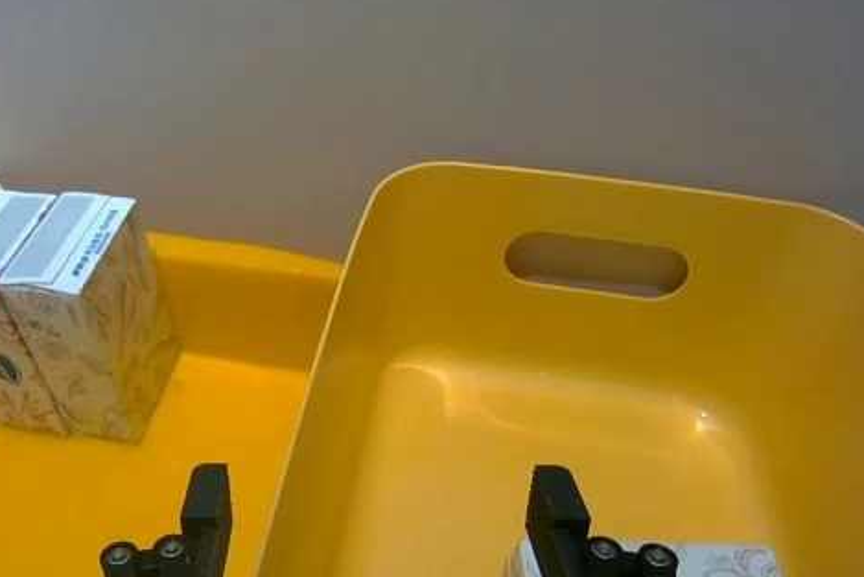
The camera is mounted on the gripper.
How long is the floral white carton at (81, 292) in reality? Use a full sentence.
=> Measured end to end, the floral white carton at (81, 292) is approximately 11.0 cm.
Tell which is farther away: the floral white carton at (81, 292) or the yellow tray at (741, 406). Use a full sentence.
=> Of the floral white carton at (81, 292) and the yellow tray at (741, 406), the more remote from the camera is the yellow tray.
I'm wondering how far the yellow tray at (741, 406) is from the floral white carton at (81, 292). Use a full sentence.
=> The yellow tray at (741, 406) lies at a distance from the floral white carton at (81, 292) of about 30.4 cm.
